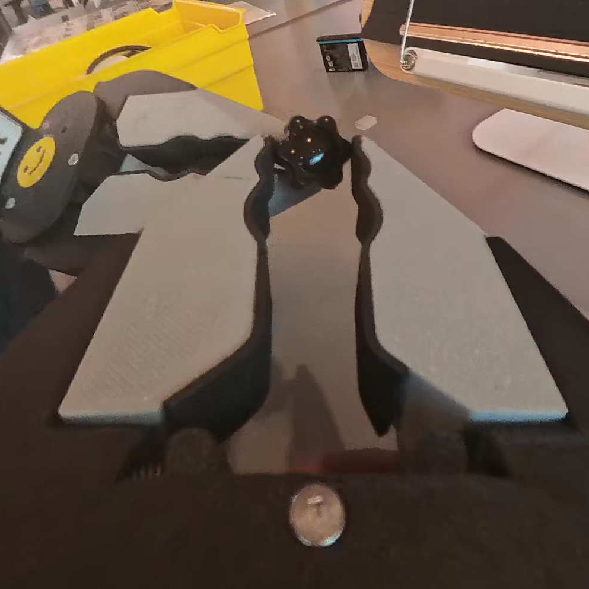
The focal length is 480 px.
[INFO] distance camera to point 114,194 (centimeters): 18.2
[INFO] camera proximity point 467,237 vs point 494,10: point 467,237
[INFO] range to point 166,310 (centimeters): 8.1
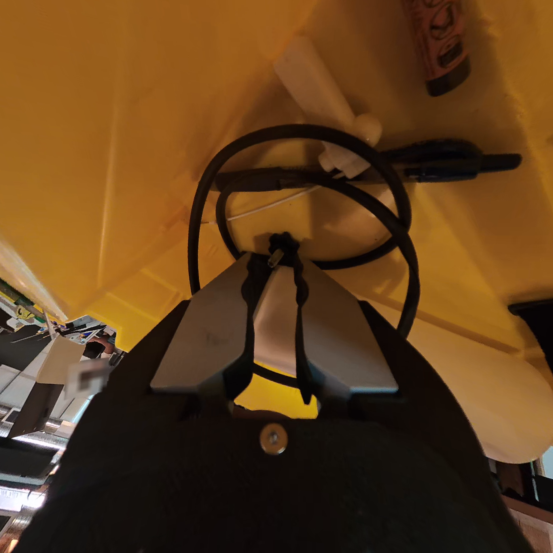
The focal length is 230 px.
[INFO] distance camera to point 2,534 (centimeters): 244.4
[INFO] camera proximity point 364,112 vs point 2,470: point 364,112
[INFO] range to point 507,233 (centimeters): 10.7
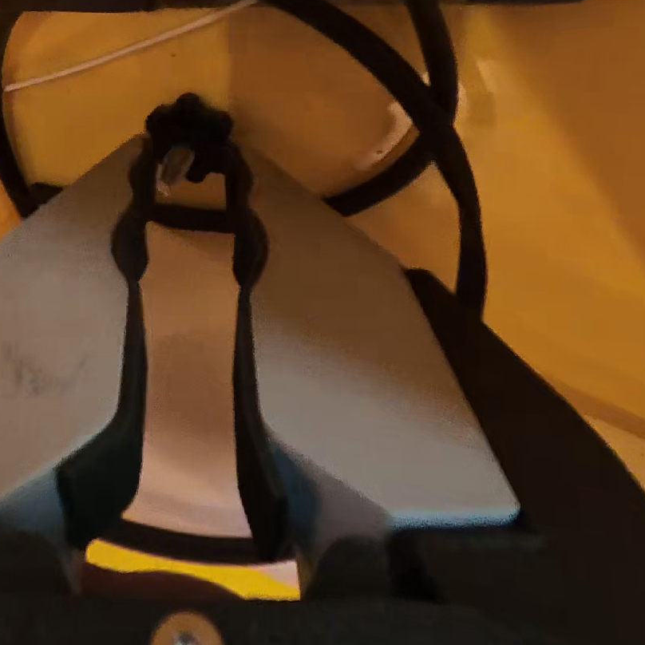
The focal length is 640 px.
[INFO] distance camera to point 545,329 (centimeters): 19.4
[INFO] camera proximity point 251,615 vs point 532,354: point 251,615
[INFO] range to point 552,191 (centimeters): 15.7
